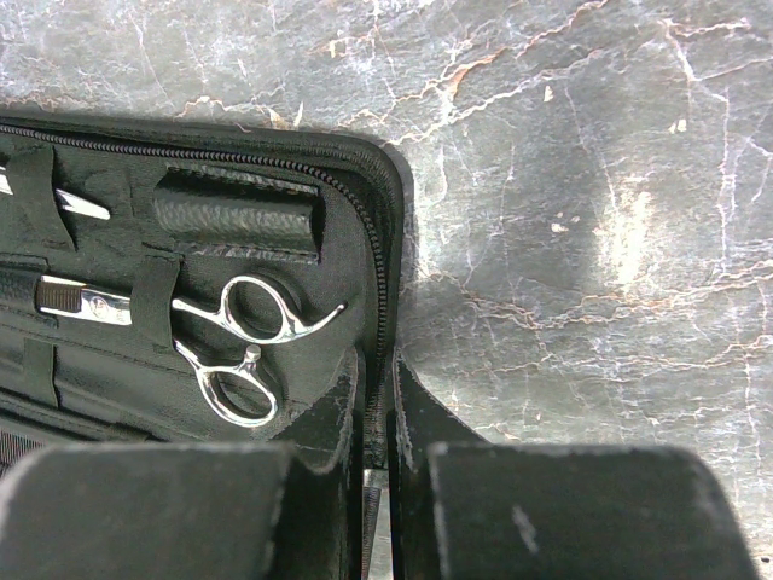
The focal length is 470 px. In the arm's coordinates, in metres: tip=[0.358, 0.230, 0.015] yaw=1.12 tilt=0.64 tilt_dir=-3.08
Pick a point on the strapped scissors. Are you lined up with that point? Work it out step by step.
Strapped scissors: pixel (94, 305)
Going straight down, the gripper lands at: (383, 350)
Gap right in the image ≈ -0.109 m
Gap up in the image ≈ 0.009 m
Image right, in the arm's axes = (cos(yaw), sin(yaw)) = (cos(1.12), sin(1.12)) = (0.436, 0.900)
Image up, in the arm's axes = (-sin(yaw), cos(yaw)) = (-0.900, 0.436)
Move = gap right × image right + gap up × image up = -0.109 × (0.436, 0.900) + 0.009 × (-0.900, 0.436) = (-0.056, -0.094) m
Goal = tip + move = (0.358, 0.230) + (-0.056, -0.094) = (0.302, 0.136) m
Distance to move = √((-0.056)² + (-0.094)²) = 0.109 m
Lined up (within 0.02 m)? 0.109 ≥ 0.02, so no
